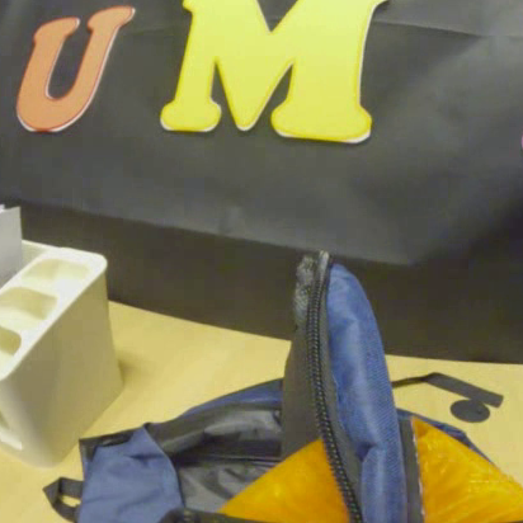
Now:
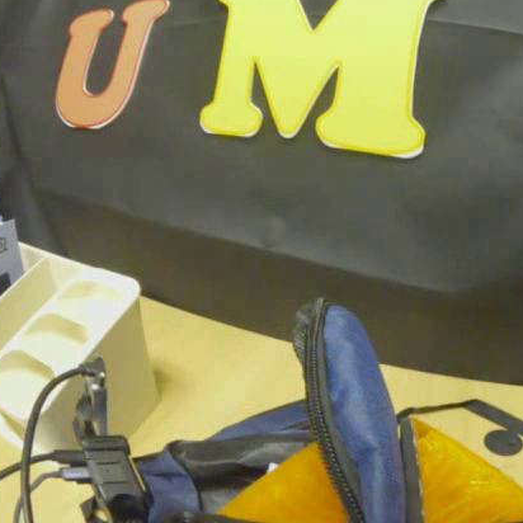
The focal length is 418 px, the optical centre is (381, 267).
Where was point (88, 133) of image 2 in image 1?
[48, 136]
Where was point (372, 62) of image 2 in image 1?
[323, 60]
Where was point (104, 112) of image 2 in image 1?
[66, 114]
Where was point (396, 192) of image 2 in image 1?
[345, 174]
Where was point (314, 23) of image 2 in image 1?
[271, 26]
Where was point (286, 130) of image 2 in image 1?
[243, 123]
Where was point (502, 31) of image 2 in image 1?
[438, 29]
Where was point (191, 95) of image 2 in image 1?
[152, 95]
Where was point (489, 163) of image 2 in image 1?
[430, 142]
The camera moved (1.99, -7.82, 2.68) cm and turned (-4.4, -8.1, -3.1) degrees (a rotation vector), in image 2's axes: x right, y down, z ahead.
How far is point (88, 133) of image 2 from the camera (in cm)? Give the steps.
Match in image 1: (48, 136)
Lens distortion: too large to triangulate
Estimated depth: about 63.5 cm
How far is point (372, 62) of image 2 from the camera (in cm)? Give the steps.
Match in image 1: (323, 60)
Lens distortion: too large to triangulate
Estimated depth: about 46.8 cm
